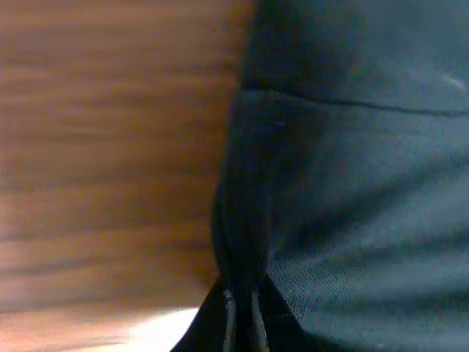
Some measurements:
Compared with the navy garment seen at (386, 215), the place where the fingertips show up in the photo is lower.
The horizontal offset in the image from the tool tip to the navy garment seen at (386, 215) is 5 cm to the right.
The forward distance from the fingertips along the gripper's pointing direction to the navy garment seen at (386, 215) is 2 cm.
